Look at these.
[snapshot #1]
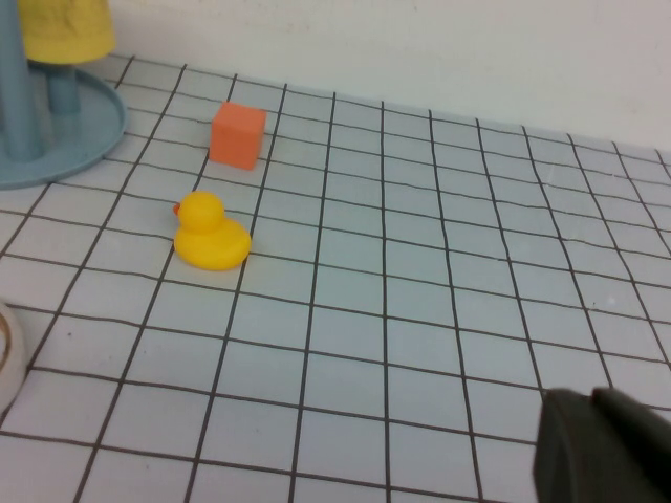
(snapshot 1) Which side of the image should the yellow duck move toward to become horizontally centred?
right

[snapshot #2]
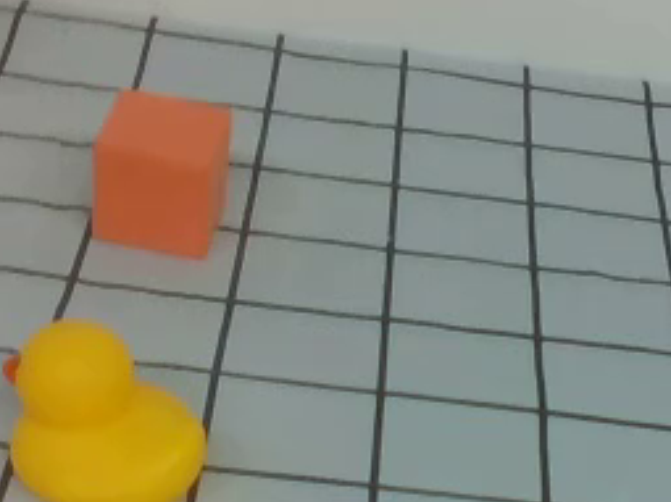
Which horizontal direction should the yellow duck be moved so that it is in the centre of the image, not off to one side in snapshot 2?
right

